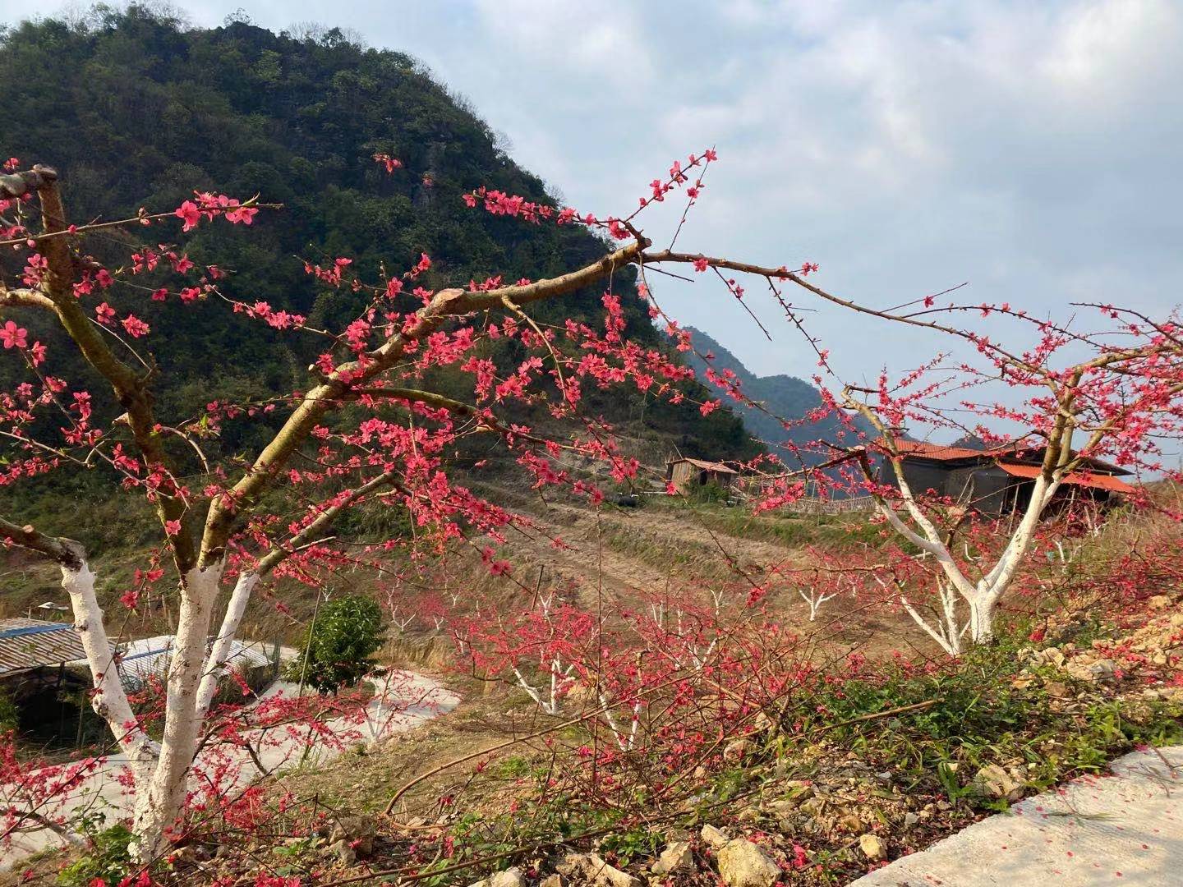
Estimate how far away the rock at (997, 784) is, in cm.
251.6
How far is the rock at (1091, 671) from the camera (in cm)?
355.1
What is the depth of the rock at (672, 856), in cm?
213.7
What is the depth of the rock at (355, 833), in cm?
270.9
